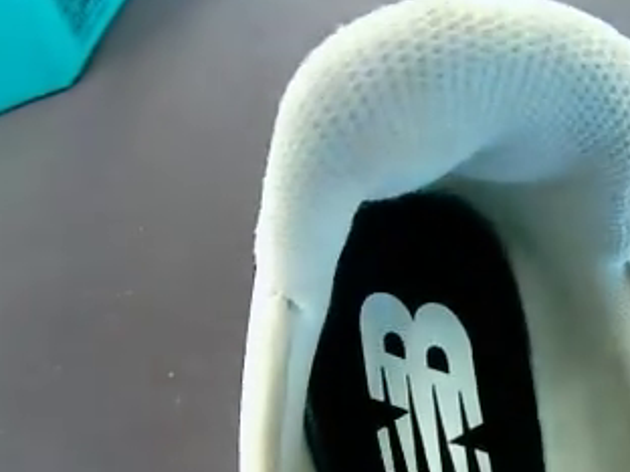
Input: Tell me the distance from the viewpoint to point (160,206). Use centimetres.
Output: The camera is 16.7 centimetres from point (160,206).
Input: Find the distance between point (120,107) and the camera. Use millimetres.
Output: 193 millimetres.
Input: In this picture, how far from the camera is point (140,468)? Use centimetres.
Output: I'd say 12.9 centimetres.
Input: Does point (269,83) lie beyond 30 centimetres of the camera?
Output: no
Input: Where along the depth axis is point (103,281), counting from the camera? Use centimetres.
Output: The camera is 15.8 centimetres from point (103,281).
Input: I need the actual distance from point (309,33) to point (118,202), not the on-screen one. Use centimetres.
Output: Roughly 11.6 centimetres.
